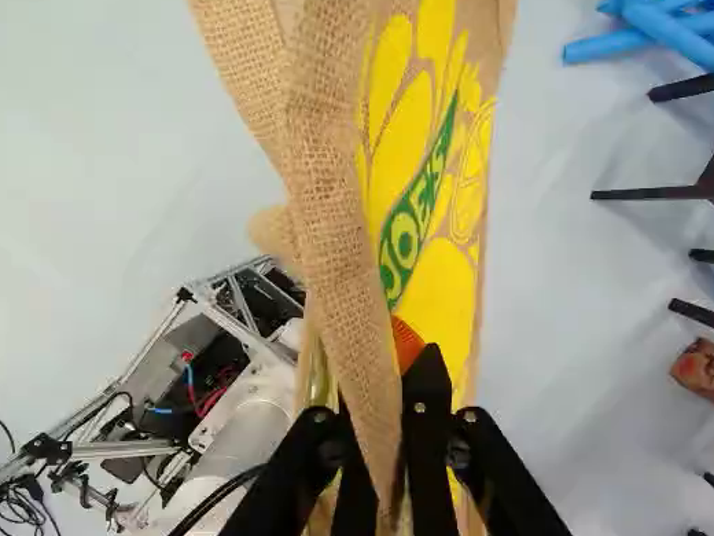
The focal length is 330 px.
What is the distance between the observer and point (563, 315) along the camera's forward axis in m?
1.122

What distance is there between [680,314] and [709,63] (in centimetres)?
82.4

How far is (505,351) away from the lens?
1164 millimetres

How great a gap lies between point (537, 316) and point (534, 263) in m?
0.202

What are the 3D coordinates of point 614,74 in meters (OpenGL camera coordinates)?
(0.819, 0.616, -0.967)

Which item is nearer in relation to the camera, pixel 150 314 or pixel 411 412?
pixel 411 412

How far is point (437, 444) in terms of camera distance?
11.0 cm

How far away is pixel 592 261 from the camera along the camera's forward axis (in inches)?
42.45

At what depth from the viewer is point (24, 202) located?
48.96 inches

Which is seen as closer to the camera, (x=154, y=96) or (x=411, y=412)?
(x=411, y=412)

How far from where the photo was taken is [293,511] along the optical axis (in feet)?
0.335

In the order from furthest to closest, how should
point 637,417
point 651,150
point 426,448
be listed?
1. point 637,417
2. point 651,150
3. point 426,448

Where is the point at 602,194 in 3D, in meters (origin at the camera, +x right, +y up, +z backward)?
(0.805, 0.242, -0.999)

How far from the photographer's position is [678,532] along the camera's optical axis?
1.239 metres

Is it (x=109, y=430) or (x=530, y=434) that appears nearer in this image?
(x=109, y=430)

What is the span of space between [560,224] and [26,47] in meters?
1.849

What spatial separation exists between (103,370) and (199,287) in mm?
1023

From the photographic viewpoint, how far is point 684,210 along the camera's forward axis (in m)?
1.018

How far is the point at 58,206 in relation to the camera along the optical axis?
4.055ft

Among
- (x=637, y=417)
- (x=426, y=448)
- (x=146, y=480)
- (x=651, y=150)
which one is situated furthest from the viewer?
(x=637, y=417)

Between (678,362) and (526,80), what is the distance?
3.877ft

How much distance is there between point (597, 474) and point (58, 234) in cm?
226.1

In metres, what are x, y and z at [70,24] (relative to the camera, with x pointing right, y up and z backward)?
(-0.896, 0.766, -1.116)
